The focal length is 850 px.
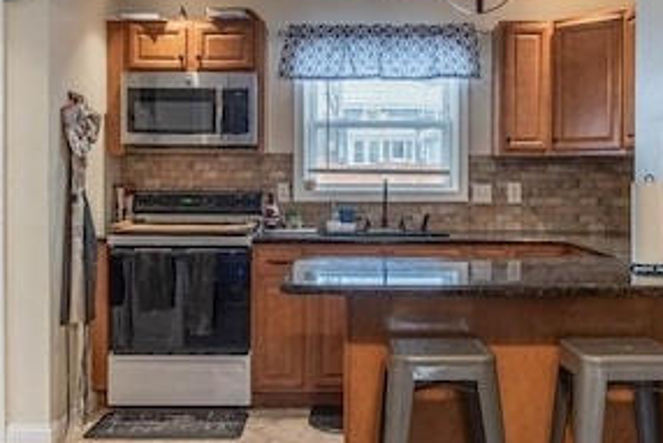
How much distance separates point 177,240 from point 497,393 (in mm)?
2550

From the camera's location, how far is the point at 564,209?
5199 mm

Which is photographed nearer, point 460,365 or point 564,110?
point 460,365

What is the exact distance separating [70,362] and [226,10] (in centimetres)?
217

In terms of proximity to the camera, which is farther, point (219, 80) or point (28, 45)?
point (219, 80)

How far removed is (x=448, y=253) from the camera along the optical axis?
4546mm

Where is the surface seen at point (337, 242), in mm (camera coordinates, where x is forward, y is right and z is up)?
(4578, 30, -114)

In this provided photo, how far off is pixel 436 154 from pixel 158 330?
203 cm

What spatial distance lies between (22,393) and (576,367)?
2.67 metres

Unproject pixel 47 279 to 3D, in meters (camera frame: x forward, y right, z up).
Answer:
(3.90, -1.32, -0.27)

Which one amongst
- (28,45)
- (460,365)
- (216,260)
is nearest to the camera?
(460,365)

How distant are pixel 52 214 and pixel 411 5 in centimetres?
255

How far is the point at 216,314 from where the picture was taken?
450cm

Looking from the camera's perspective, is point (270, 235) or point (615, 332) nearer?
point (615, 332)

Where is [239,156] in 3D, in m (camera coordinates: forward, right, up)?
(5.22, -0.57, 0.40)

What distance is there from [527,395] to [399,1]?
3.18m

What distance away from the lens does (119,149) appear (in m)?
4.92

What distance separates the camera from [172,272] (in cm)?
447

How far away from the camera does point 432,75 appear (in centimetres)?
503

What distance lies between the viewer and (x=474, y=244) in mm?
4662

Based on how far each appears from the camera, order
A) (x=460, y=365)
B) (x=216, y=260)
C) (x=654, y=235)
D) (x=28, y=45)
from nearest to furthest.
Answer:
(x=460, y=365) < (x=654, y=235) < (x=28, y=45) < (x=216, y=260)

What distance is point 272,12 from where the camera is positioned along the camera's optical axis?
17.0ft

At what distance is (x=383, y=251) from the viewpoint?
4.59 m
